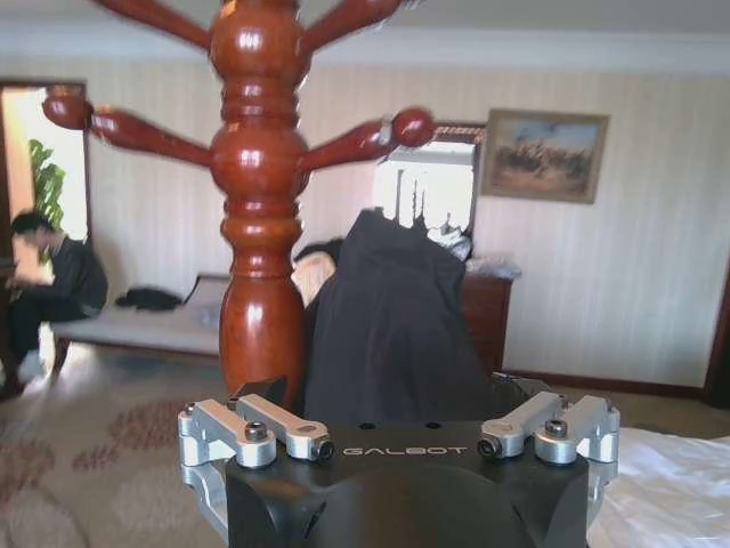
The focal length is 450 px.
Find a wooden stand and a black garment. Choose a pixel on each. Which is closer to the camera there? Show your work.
Wooden stand: pixel (259, 160), depth ≈ 35.9 cm
Black garment: pixel (80, 280), depth ≈ 299.2 cm
Depths: 35.9 < 299.2
Closer to the camera: wooden stand
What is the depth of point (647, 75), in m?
3.071
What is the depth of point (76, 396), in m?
2.807
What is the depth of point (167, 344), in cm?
298.6
